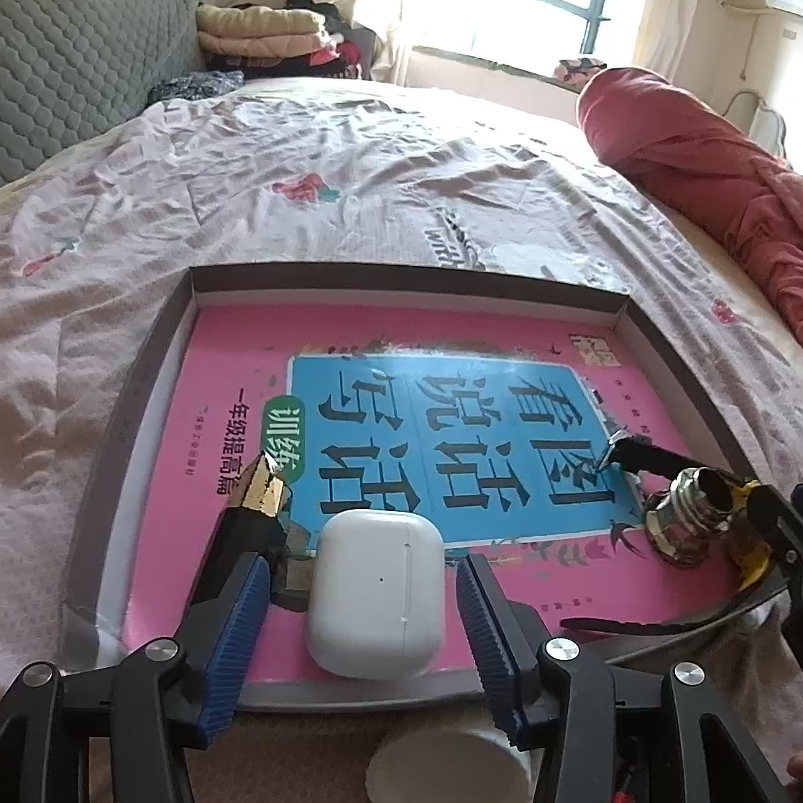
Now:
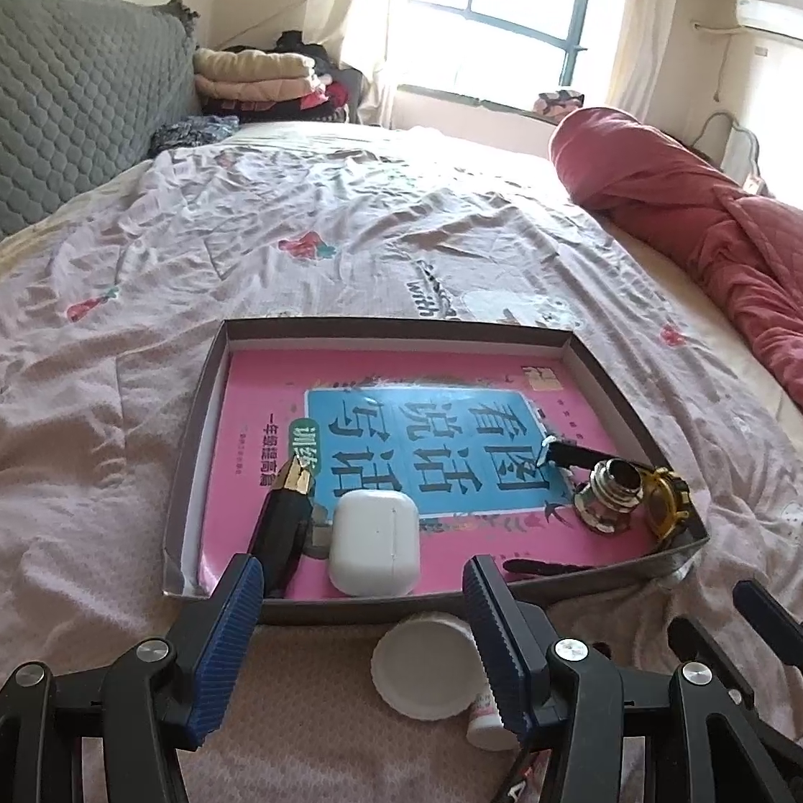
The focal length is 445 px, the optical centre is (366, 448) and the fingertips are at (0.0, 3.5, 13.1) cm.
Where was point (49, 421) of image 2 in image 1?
out of view
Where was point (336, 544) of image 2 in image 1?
[319, 593]
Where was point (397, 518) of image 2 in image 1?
[412, 557]
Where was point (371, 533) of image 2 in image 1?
[372, 580]
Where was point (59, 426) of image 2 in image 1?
out of view
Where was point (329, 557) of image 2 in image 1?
[309, 611]
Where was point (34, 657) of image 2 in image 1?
out of view
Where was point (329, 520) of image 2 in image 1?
[312, 551]
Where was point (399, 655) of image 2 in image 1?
[408, 768]
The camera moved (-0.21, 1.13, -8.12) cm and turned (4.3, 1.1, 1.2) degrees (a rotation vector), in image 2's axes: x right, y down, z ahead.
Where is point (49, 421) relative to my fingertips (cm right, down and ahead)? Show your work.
Same point in image 1: out of view, so can't triangulate
Estimated depth ≈ 24.9 cm
Right of the camera ≈ -21.8 cm
Down from the camera ≈ -1.8 cm
Offset = (right, down, depth) - fingertips = (-21.8, -1.8, 24.9) - (0.0, 3.5, 13.1) = (-21.8, -5.3, 11.8) cm
Is that point where the fingertips would close? no
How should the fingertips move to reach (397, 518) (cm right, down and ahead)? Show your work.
Same point in image 1: (412, 557)
Lens distortion: small
Without the rotation = (412, 557) rotated by (-4.3, -1.1, -1.2) degrees = (407, 592)
Shift in y = 592 - 518 = 74 px
Pixels from centre = 592 - 448 = 144 px
Depth = (focal length × move down - pixels from centre × move ahead) / shift = (445 × 1.13 - 144 × (-8.12)) / 74 = (502.85 - (-1169.28)) / 74 = 1672.13 / 74 = 22.6 cm
Right of the camera = (x - centre x) × depth / focal length = (397 - 366) × 22.6 / 445 = 1.6 cm
Down from the camera = (y - centre y) × depth / focal length = (518 - 448) × 22.6 / 445 = 3.6 cm
Offset = (right, down, depth) - fingertips = (1.6, 3.6, 22.6) - (0.0, 3.5, 13.1) = (1.6, 0.1, 9.5) cm
Is that point where the fingertips would close? no
